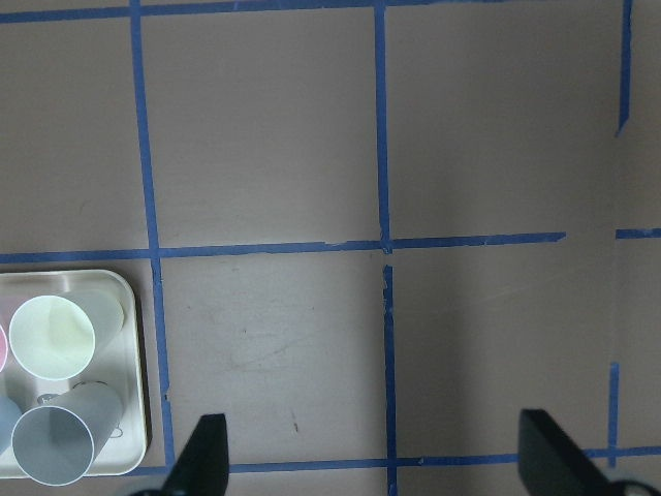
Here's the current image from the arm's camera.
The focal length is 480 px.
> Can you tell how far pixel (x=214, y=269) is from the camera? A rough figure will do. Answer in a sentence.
Pixel (x=214, y=269) is at a depth of 496 mm.
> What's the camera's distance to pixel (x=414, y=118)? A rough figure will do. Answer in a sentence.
The camera is separated from pixel (x=414, y=118) by 479 mm.
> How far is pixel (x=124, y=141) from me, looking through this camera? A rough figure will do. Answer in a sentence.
The photo places pixel (x=124, y=141) at a depth of 480 mm.
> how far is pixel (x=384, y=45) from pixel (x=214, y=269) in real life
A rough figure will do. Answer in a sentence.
The distance of pixel (x=214, y=269) from pixel (x=384, y=45) is about 283 mm.
